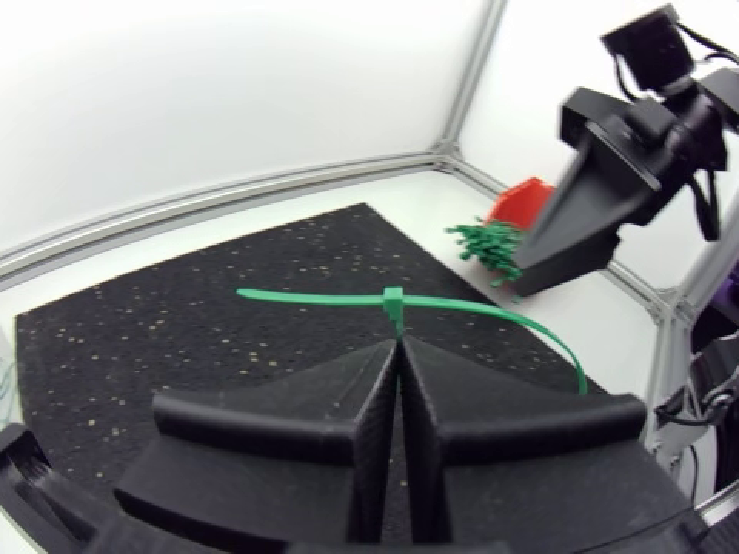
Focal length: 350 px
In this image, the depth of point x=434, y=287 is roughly 19 inches.
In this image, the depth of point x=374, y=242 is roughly 21 inches.
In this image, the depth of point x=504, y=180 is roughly 32 inches.
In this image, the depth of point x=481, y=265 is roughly 22 inches.
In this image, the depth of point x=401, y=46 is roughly 23 inches.
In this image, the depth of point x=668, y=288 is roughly 22 inches.
